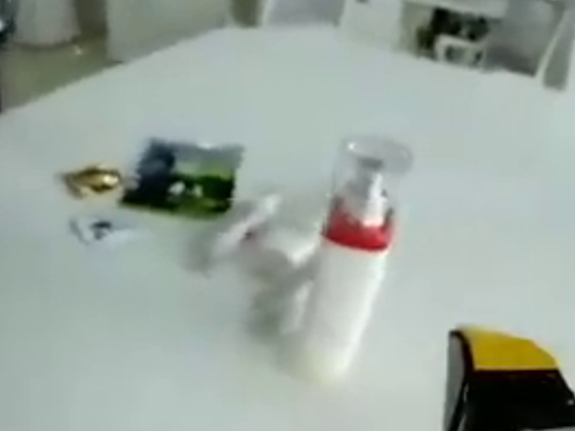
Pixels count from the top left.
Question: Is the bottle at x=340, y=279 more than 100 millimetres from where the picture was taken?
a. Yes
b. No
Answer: a.

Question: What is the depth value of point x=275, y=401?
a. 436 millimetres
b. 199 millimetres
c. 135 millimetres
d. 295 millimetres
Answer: d.

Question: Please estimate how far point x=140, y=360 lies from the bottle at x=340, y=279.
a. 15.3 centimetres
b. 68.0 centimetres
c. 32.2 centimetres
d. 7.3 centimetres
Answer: a.

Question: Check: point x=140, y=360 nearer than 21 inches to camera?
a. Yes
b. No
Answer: a.

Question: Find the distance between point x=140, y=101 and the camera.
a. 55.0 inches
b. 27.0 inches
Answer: b.

